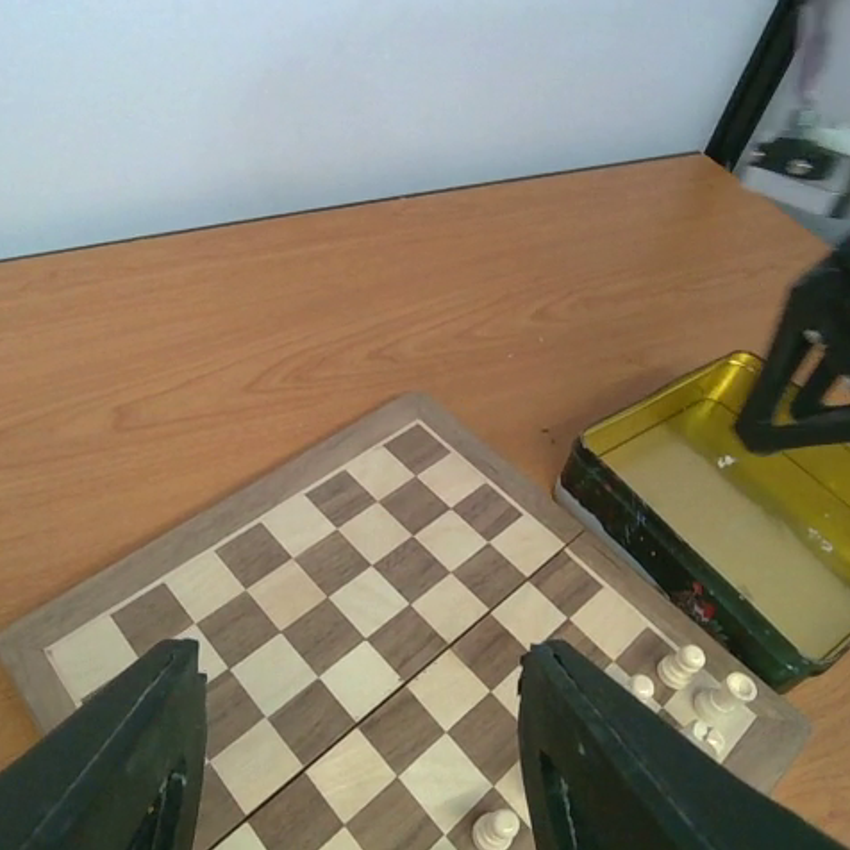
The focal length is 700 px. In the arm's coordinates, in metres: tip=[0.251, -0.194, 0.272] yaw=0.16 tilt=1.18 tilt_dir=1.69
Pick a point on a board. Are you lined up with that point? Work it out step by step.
Board: pixel (354, 575)
Spot straight below the gripper: below the picture
Gap right in the picture ≈ 0.018 m
Gap up in the picture ≈ 0.156 m
Picture right, in the arm's axes = (cos(yaw), sin(yaw)) = (cos(0.16), sin(0.16)) = (0.987, 0.159)
Picture up, in the arm's axes = (-sin(yaw), cos(yaw)) = (-0.159, 0.987)
Move = gap right × picture right + gap up × picture up = 0.018 × (0.987, 0.159) + 0.156 × (-0.159, 0.987) = (-0.007, 0.157) m
Goal = tip + move = (0.251, -0.194) + (-0.007, 0.157) = (0.244, -0.037) m
Length of the move = √((-0.007)² + 0.157²) = 0.157 m
Lined up (within 0.02 m)? 0.157 ≥ 0.02, so no
